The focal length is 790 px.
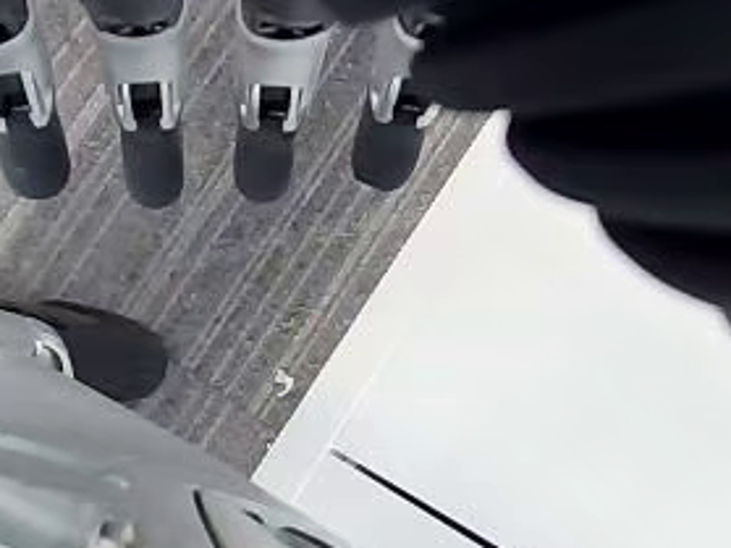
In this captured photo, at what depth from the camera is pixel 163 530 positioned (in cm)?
12.3

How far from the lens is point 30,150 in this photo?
16.7cm

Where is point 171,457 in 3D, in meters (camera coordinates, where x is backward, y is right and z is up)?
(-0.156, -0.038, -0.036)

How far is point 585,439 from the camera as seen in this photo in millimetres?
370

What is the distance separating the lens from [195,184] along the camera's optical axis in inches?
24.18

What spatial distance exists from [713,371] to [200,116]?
40.9 centimetres

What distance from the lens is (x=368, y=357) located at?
588mm

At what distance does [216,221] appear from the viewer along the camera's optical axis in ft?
2.04

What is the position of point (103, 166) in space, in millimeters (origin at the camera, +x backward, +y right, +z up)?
(-590, -202, 83)

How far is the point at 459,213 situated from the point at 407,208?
0.246ft

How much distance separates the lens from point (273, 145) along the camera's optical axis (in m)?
0.20

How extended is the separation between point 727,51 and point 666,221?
0.060 ft

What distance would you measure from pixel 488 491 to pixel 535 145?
339 millimetres

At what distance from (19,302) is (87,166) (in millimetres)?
117

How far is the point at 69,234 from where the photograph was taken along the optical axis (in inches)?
23.08

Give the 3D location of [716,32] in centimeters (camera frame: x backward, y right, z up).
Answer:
(-6.7, 2.7, 1.9)

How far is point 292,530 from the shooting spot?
0.16 m

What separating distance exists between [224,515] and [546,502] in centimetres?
25.7
